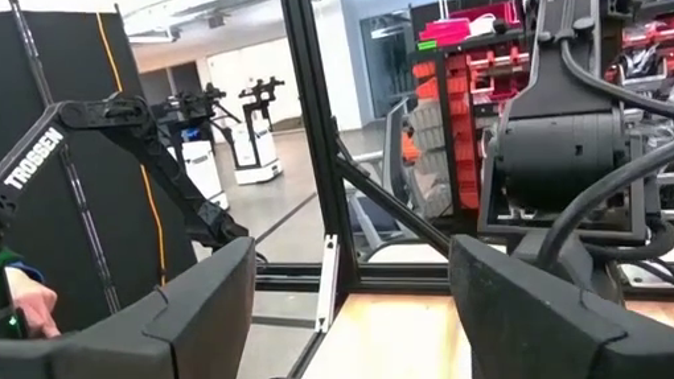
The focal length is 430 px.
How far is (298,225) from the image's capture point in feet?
11.51

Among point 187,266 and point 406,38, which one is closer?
point 187,266

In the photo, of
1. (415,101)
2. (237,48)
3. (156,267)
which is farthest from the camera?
(237,48)

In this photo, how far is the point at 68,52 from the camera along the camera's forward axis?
2033 millimetres

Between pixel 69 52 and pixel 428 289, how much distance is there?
2177 millimetres

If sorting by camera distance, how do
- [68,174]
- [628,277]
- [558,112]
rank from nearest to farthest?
[558,112], [628,277], [68,174]

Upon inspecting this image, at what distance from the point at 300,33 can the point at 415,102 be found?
222.6cm

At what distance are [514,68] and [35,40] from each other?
2314 mm

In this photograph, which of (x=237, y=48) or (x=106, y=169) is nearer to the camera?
(x=106, y=169)

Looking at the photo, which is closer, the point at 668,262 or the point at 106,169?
the point at 668,262

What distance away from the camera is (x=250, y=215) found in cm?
381.2

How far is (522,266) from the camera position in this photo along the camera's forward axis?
8.7 cm

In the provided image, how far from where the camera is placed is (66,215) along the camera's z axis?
2.05 meters

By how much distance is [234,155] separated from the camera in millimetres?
4593

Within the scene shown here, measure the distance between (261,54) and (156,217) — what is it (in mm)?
2757

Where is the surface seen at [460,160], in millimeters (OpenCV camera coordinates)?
(718, -171, 2556)

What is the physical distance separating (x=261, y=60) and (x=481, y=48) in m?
3.01

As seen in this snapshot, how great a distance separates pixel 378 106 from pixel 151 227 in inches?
130.12

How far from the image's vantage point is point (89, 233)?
213.5 cm

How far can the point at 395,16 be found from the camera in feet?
15.99

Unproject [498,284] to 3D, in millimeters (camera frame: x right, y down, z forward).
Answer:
(30, 18, 83)

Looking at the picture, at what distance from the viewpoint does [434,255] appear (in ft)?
2.52

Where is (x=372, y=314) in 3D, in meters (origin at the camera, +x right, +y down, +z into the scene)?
(0.051, 0.188, 0.652)
